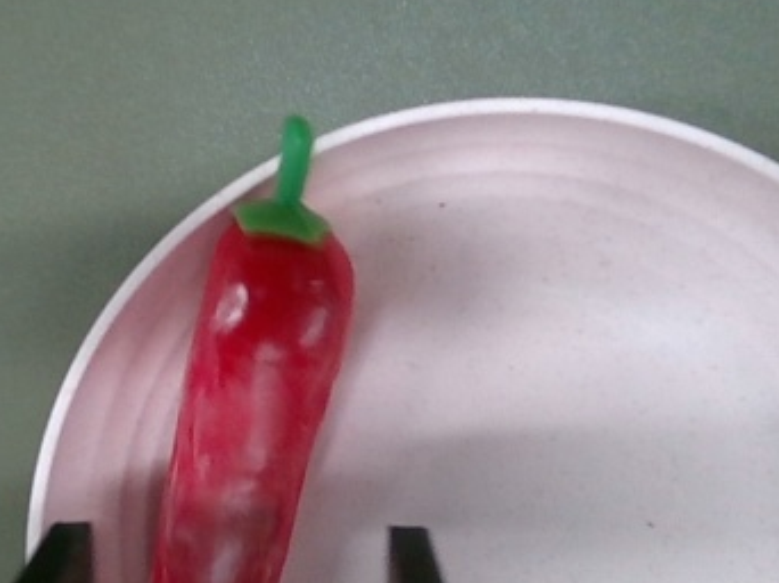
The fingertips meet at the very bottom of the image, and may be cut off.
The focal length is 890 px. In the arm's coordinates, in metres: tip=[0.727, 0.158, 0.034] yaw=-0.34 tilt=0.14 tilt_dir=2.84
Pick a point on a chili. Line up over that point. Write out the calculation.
Chili: pixel (244, 456)
Where the gripper would land: (254, 534)
Gap right in the picture ~ -0.002 m
Gap up in the picture ~ 0.016 m
Picture right, in the arm's axes = (cos(yaw), sin(yaw)) = (cos(-0.34), sin(-0.34)) = (0.943, -0.333)
Picture up, in the arm's axes = (-sin(yaw), cos(yaw)) = (0.333, 0.943)
Move = gap right * picture right + gap up * picture up = -0.002 * (0.943, -0.333) + 0.016 * (0.333, 0.943) = (0.003, 0.016) m
Goal = tip + move = (0.727, 0.158) + (0.003, 0.016) = (0.730, 0.174) m
Length of the move = sqrt(0.003**2 + 0.016**2) = 0.016 m
Already lined up (within 0.02 m)? 0.016 < 0.02, so yes
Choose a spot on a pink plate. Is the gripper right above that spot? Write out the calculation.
Pink plate: pixel (652, 365)
Where the gripper would land: (254, 534)
Gap right in the picture ~ 0.081 m
Gap up in the picture ~ 0.032 m
Picture right, in the arm's axes = (cos(yaw), sin(yaw)) = (cos(-0.34), sin(-0.34)) = (0.943, -0.333)
Picture up, in the arm's axes = (-sin(yaw), cos(yaw)) = (0.333, 0.943)
Move = gap right * picture right + gap up * picture up = 0.081 * (0.943, -0.333) + 0.032 * (0.333, 0.943) = (0.087, 0.003) m
Goal = tip + move = (0.727, 0.158) + (0.087, 0.003) = (0.814, 0.161) m
Length of the move = sqrt(0.087**2 + 0.003**2) = 0.087 m
Lined up (within 0.02 m)? 0.087 >= 0.02, so no
